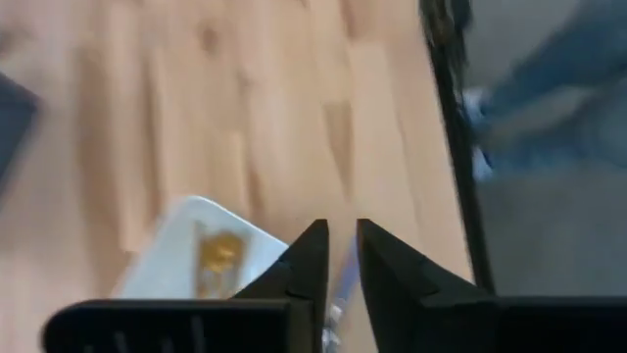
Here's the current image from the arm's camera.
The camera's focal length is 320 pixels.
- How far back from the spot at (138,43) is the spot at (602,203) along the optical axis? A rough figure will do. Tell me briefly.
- 81 centimeters.
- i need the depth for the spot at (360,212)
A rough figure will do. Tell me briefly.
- 35 centimeters from the camera.
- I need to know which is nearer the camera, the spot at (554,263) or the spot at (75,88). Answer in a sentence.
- It looks like the spot at (75,88) is nearer.
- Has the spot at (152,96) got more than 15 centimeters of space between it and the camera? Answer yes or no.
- yes
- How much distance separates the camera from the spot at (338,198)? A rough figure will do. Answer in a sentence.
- I'd say 35 centimeters.
